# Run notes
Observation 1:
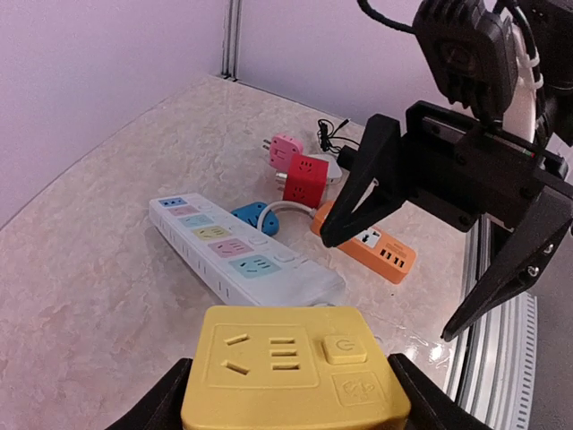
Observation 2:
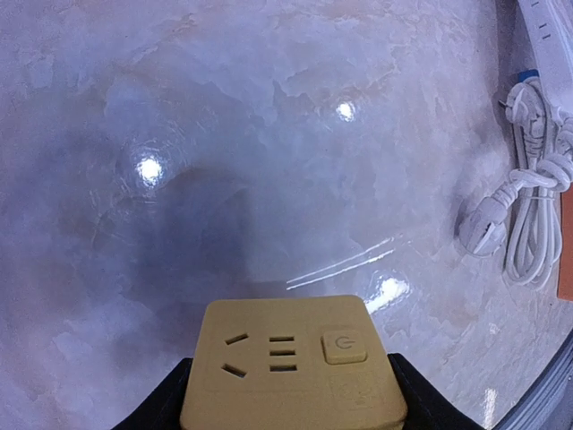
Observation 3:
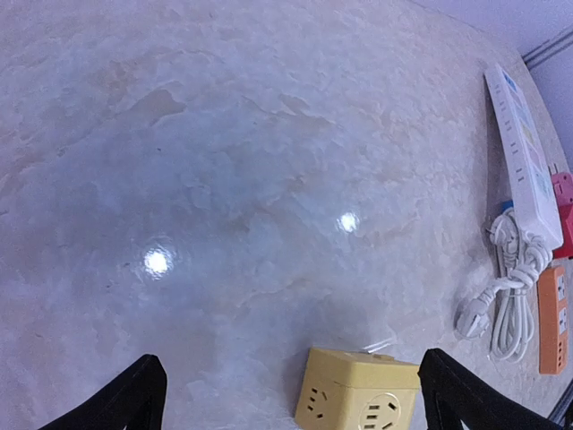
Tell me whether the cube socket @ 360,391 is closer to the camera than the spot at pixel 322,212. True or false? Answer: True.
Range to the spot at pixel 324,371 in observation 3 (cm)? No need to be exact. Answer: Approximately 18 cm.
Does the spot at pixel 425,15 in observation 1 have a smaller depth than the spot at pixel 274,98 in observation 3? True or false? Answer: True.
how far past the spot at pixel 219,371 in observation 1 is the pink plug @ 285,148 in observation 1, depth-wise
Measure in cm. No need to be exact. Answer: Approximately 44 cm.
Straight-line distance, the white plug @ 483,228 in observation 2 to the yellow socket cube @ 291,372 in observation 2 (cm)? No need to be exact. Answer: Approximately 16 cm.
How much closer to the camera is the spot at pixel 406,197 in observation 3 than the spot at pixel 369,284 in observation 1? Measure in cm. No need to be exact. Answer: 15 cm.
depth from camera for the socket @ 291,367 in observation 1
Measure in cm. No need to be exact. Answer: Approximately 8 cm.
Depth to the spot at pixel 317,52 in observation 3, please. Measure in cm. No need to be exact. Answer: Approximately 28 cm.
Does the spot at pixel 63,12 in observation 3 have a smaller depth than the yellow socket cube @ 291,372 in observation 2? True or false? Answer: False.
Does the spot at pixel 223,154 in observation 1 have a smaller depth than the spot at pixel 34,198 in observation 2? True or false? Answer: False.
